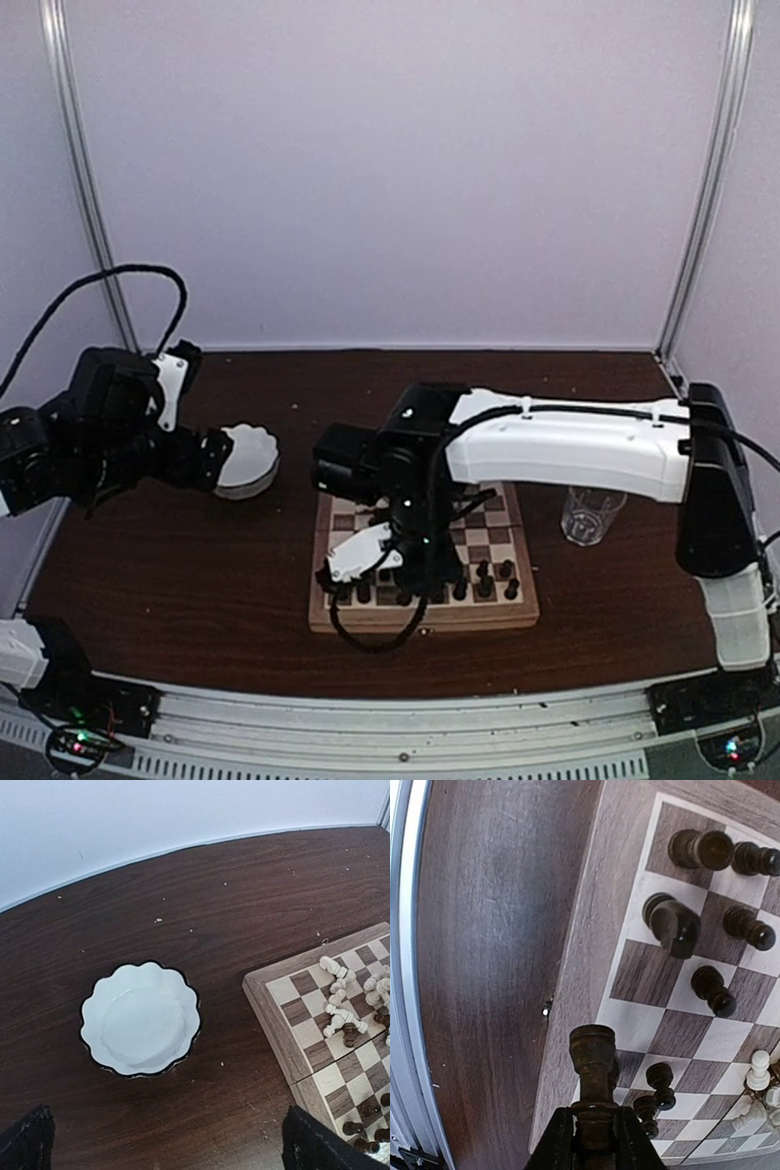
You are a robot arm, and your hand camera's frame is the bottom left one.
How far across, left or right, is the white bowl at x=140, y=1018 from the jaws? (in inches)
Just about 1.4 in to the left.
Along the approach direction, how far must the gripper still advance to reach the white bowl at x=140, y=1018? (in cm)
22.1 cm from the fingertips.
